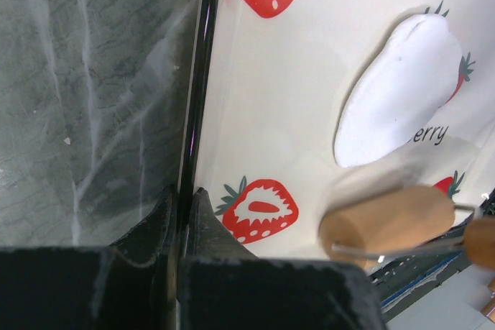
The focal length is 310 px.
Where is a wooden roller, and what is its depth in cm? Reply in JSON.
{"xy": [400, 218], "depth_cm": 20.7}
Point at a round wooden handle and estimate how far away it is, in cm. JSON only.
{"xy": [485, 243], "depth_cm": 15.8}
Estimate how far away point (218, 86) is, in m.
0.137
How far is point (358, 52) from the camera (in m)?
0.163
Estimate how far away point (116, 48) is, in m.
0.114
